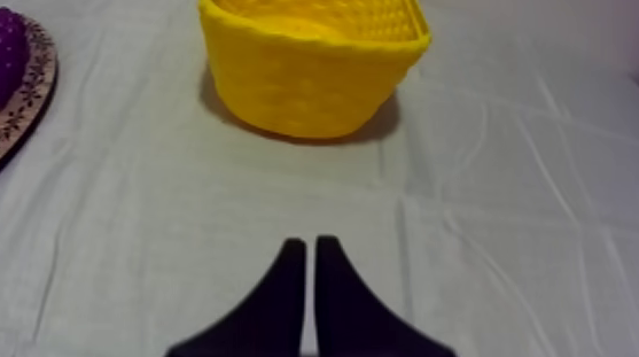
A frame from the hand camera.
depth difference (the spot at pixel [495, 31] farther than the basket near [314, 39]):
32.5 cm.
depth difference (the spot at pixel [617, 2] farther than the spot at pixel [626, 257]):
21.1 cm.
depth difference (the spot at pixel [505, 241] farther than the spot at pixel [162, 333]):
10.3 cm.
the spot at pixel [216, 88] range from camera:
36.1 cm.
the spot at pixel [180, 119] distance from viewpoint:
35.6 cm.
